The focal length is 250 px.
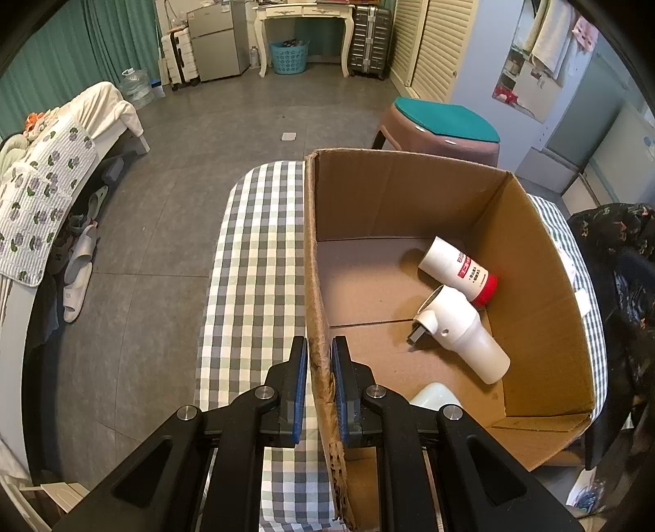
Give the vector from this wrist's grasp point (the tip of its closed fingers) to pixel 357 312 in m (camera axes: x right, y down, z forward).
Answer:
(0.035, -0.007, 0.086)

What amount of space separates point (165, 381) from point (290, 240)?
0.701 meters

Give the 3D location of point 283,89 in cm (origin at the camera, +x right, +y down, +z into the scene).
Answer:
(-25.9, -142.1, 146.1)

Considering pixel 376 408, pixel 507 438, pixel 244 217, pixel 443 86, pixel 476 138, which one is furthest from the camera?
pixel 443 86

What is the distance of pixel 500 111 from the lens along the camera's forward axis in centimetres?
77.5

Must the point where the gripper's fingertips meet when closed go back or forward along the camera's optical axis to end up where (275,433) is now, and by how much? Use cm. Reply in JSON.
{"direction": "back", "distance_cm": 6.5}

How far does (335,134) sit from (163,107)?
63.71 inches

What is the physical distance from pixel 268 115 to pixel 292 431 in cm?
161.4

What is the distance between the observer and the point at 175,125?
1277 millimetres

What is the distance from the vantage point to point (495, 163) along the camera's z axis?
51.2cm

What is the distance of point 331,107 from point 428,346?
160.0cm

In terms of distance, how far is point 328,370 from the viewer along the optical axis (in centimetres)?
10.2

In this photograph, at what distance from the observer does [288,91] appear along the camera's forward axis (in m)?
1.442

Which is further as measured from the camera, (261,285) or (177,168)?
(177,168)

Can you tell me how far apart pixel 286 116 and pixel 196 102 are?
0.892m

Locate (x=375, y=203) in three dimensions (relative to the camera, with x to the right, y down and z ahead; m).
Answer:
(0.049, -0.065, 0.204)

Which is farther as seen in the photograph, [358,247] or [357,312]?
[358,247]

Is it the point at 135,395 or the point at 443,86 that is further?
the point at 443,86

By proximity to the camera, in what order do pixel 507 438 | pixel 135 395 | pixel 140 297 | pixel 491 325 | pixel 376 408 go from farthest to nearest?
1. pixel 140 297
2. pixel 135 395
3. pixel 491 325
4. pixel 507 438
5. pixel 376 408

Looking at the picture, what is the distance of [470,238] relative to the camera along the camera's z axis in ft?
0.778

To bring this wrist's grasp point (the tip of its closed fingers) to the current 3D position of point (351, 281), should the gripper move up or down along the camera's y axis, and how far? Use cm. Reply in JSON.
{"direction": "up", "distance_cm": 3.4}

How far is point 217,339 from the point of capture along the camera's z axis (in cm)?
21.1

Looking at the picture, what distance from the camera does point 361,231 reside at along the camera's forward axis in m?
0.235

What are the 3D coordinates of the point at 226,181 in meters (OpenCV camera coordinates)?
(-0.405, -0.435, 0.999)

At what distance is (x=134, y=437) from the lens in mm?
552

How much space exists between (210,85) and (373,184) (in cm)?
240.0

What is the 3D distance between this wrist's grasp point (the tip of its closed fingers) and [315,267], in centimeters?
4.3
